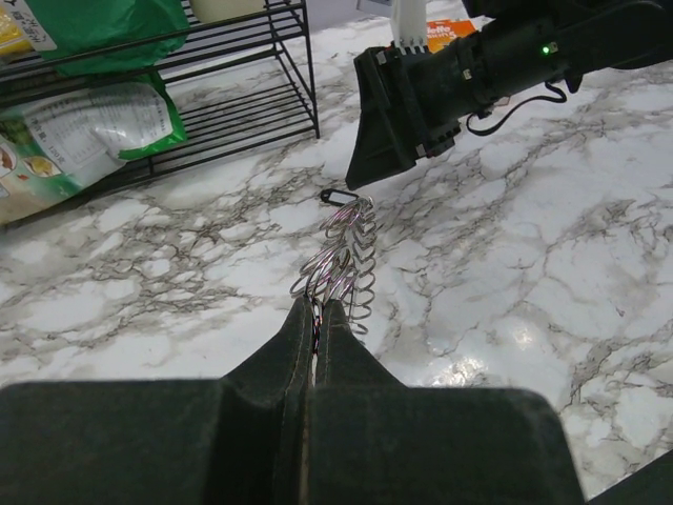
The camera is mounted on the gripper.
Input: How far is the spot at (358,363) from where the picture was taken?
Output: around 3.5 inches
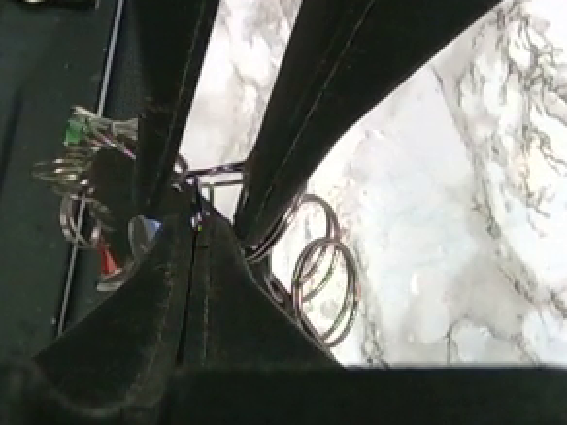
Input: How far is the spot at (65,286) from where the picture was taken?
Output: around 14.3 inches
